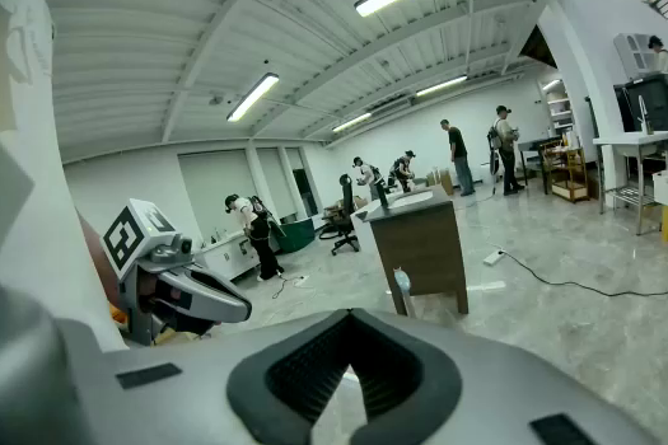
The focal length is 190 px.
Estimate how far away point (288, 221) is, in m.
4.46
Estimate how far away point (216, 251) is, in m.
2.44
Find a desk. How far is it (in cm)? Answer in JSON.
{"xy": [420, 242], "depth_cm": 99.8}
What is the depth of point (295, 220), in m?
4.68
